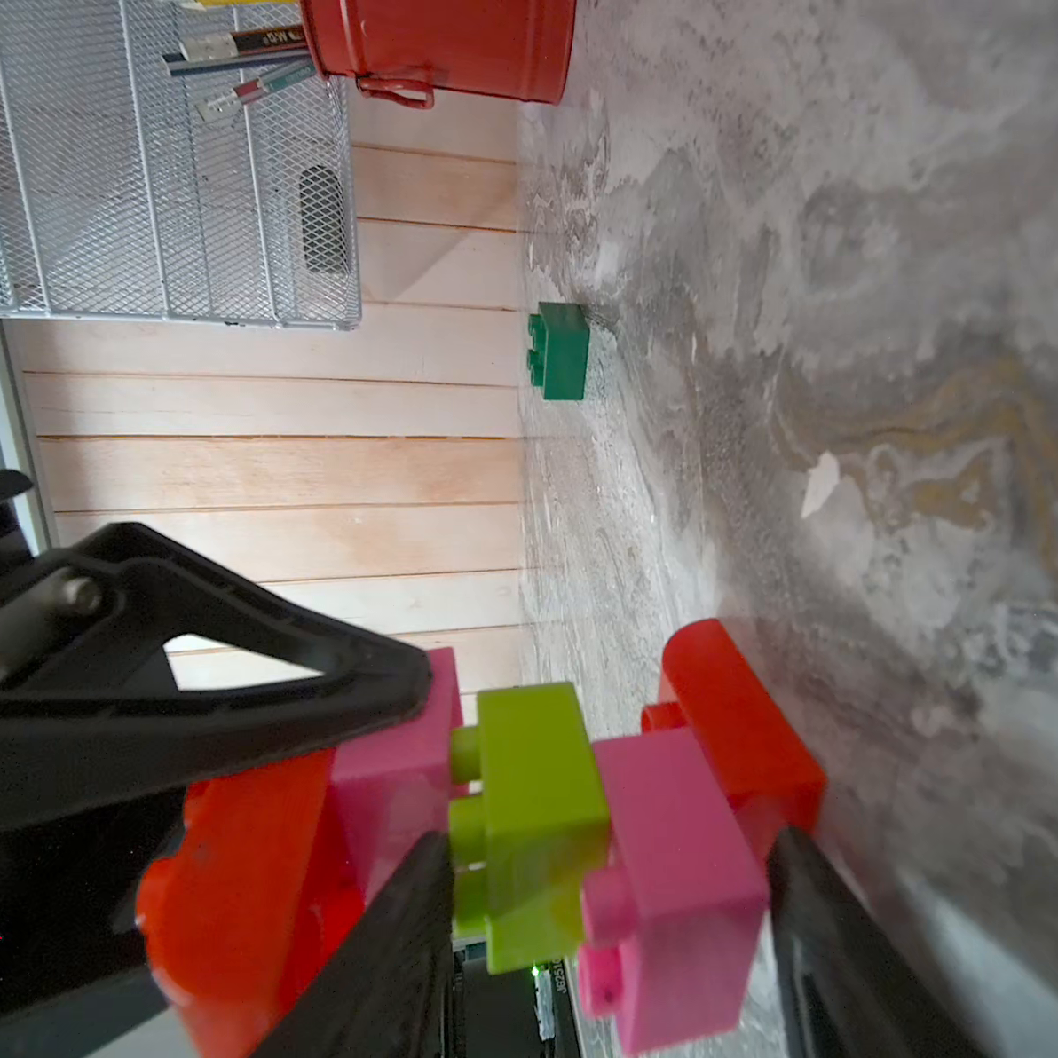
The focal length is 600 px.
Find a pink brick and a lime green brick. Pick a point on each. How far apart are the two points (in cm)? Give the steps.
Pink brick: at (678, 900), depth ≈ 8.1 cm
Lime green brick: at (530, 833), depth ≈ 8.8 cm
Offset in the image plane ≈ 2.2 cm
Depth offset = 8.8 − 8.1 = 0.7 cm
Distance = √(offset in the image plane² + depth offset²) = √(2.2² + 0.7²) = 2.3 cm
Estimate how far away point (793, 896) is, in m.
0.082
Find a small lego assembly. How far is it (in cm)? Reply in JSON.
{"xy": [559, 330], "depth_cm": 26.0}
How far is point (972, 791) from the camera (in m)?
0.073
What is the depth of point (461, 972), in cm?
39.1
